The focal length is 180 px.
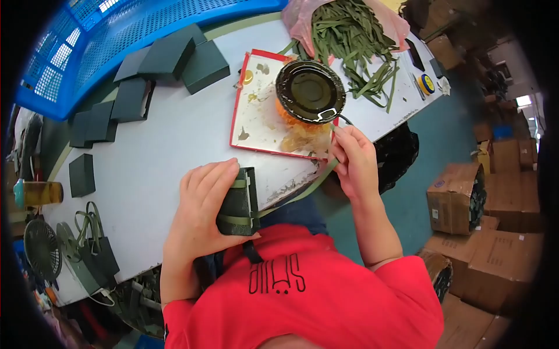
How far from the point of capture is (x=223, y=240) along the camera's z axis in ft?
0.74

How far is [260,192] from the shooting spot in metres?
0.32

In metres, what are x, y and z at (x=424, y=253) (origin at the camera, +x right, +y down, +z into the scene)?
(1.285, 0.697, 1.069)

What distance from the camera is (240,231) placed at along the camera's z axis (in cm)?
23.2

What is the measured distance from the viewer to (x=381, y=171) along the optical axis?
919mm

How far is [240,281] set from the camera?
0.23 metres

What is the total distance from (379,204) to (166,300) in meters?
0.44

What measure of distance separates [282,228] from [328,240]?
12.0 centimetres

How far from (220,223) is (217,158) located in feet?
0.41

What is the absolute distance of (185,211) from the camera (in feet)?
0.68

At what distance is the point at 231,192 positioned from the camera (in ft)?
0.75

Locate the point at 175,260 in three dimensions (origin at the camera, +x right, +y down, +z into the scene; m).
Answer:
(-0.155, 0.128, 0.214)

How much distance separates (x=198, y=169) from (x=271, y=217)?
0.26 metres

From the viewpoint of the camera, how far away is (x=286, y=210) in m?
0.46

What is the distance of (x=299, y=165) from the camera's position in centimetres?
33.4

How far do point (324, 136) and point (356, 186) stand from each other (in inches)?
4.00

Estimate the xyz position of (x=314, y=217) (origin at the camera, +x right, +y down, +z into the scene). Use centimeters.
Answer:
(9.5, 11.3, 46.7)
